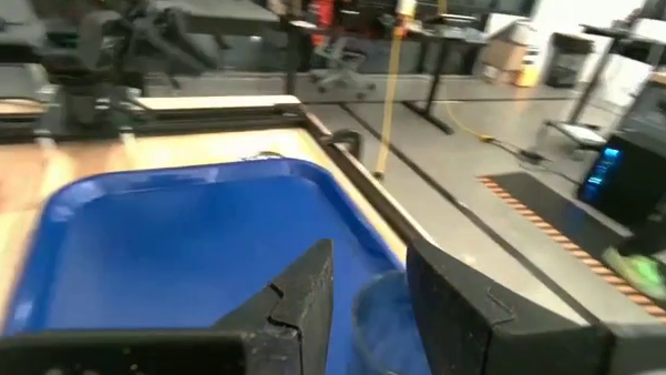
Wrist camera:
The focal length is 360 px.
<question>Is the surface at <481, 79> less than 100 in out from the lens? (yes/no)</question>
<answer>no</answer>
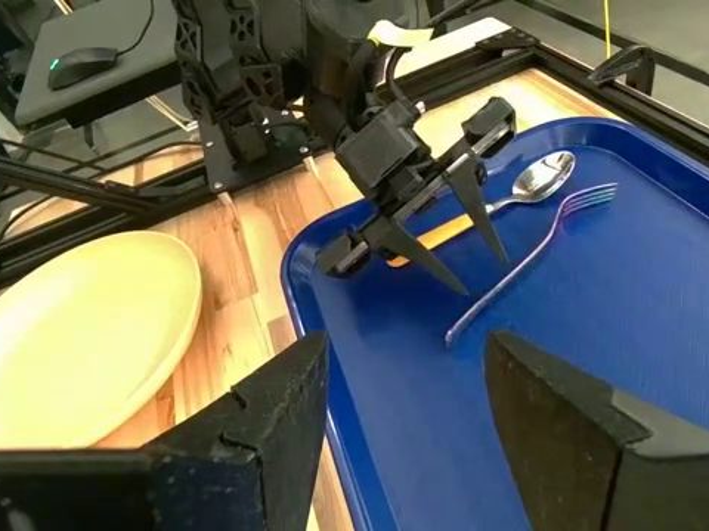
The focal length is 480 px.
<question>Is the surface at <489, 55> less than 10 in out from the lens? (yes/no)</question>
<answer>no</answer>
